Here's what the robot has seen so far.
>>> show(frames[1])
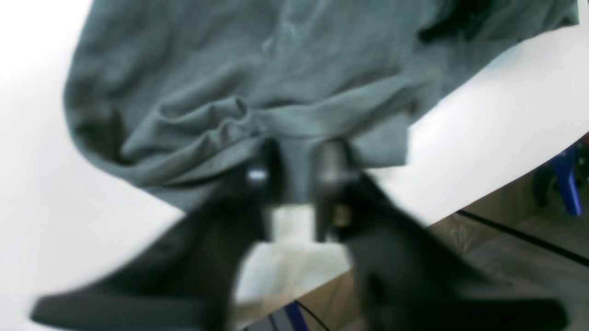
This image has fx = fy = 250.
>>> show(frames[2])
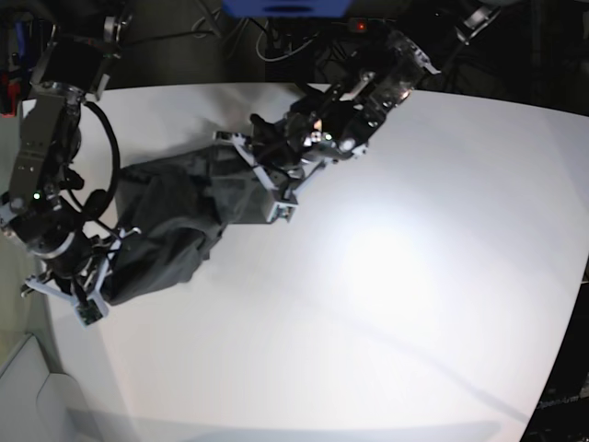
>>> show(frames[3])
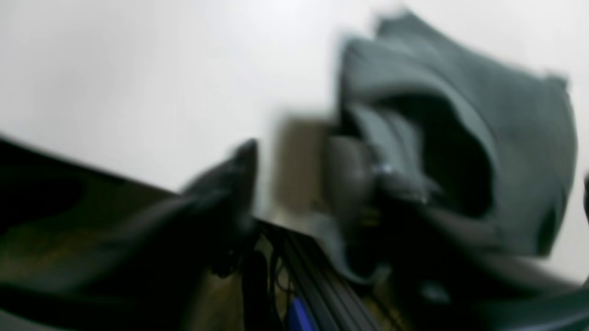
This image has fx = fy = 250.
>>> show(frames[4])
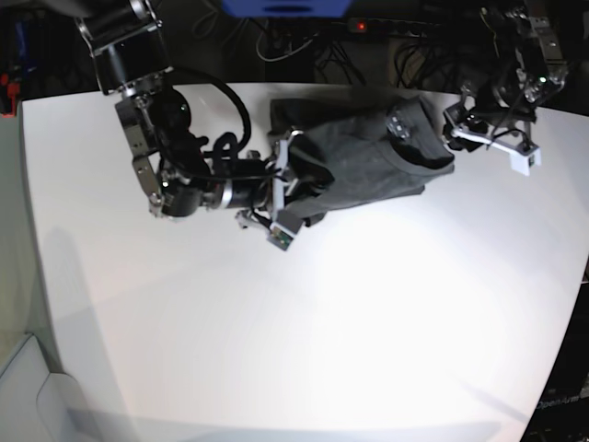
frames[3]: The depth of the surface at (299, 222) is 7 in.
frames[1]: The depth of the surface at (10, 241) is 4 in.
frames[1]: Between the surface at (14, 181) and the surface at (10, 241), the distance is 1 in.
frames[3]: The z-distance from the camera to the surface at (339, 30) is 6 in.
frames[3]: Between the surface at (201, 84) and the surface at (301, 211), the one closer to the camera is the surface at (201, 84).
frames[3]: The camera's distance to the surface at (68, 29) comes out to 5 in.
